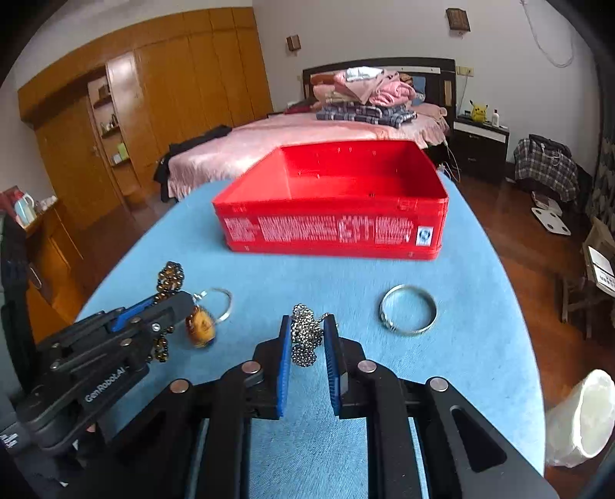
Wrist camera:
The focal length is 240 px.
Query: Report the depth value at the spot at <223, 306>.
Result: Around 21.4 centimetres
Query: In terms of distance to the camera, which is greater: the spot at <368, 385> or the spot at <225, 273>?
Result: The spot at <225, 273>
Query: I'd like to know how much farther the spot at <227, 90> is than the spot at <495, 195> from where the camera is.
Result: Around 130.7 centimetres
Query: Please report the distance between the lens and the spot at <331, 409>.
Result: Around 13.1 centimetres
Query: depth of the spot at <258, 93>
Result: Around 290.1 centimetres
